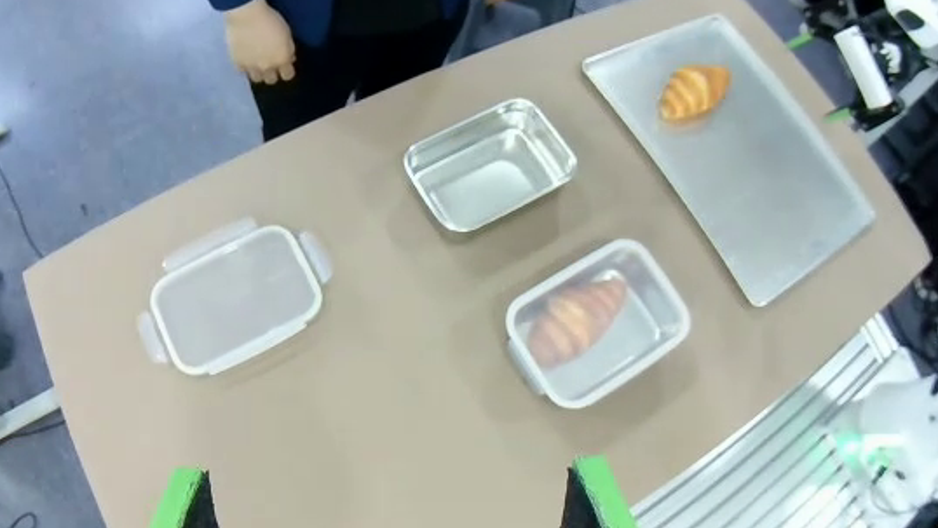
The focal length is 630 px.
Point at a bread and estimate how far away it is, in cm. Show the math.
Pixel: (574, 319)
Endpoints: (553, 295), (597, 339)
Size in the image = sqrt((597 - 553)^2 + (339 - 295)^2) = 62 px
Physical size ≈ 7.0 cm
Depth = focal length * physical size / size in the image = 630 * 7.0 / 62 = 71.1 cm
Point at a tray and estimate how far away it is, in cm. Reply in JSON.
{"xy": [757, 173], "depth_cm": 76.9}
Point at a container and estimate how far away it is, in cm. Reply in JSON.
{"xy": [652, 321], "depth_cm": 69.5}
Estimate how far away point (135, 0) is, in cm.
201.2
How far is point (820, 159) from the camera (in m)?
0.779
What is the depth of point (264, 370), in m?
0.693
